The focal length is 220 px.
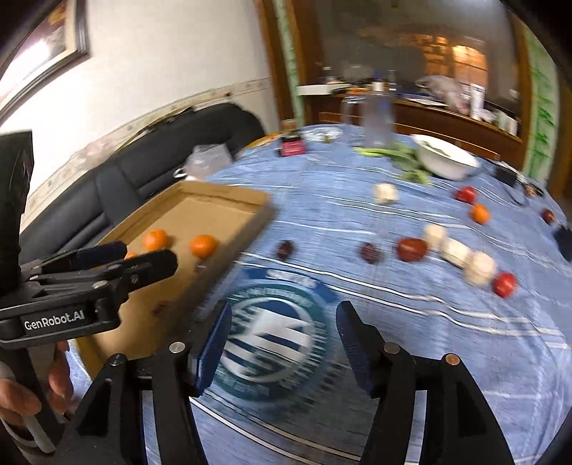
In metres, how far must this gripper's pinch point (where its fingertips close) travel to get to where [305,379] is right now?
0.07

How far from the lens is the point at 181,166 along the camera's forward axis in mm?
1003

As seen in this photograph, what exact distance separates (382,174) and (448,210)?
0.474 feet

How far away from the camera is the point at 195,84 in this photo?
3.460 feet

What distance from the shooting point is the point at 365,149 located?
43.7 centimetres

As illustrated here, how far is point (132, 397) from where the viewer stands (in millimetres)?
47

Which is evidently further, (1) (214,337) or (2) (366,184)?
(2) (366,184)

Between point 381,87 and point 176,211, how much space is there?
41.21 inches

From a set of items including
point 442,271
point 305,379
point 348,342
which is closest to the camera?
point 348,342

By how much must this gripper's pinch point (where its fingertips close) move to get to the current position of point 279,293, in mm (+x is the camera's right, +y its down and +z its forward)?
(-4, 11, 88)

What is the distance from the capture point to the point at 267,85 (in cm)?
139.2

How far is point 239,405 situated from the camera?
13.9 cm

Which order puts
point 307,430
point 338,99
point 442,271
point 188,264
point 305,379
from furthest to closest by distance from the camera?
point 338,99
point 188,264
point 442,271
point 305,379
point 307,430

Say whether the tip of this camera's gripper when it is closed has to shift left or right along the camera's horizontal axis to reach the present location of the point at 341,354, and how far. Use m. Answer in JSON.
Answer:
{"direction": "right", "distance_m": 0.048}

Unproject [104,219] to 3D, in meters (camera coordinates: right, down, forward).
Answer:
(-0.850, -0.133, 0.794)

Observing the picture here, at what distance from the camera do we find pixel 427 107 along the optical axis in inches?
24.76

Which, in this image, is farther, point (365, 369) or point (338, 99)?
point (338, 99)

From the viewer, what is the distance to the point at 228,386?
0.497 ft

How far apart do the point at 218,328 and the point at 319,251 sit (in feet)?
0.60

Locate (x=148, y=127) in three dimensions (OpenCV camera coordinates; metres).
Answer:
(-0.773, -0.689, 0.963)

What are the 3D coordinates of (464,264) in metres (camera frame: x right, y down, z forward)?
(0.204, 0.020, 0.182)

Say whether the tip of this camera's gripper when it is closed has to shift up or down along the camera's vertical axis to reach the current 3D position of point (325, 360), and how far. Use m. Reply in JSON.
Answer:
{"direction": "down", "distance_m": 0.056}

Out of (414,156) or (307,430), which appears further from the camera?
(414,156)

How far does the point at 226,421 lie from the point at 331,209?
0.28 m

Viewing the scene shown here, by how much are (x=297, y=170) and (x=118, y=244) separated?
0.33 meters

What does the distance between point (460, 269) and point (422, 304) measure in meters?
0.08

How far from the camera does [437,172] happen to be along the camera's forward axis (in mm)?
329
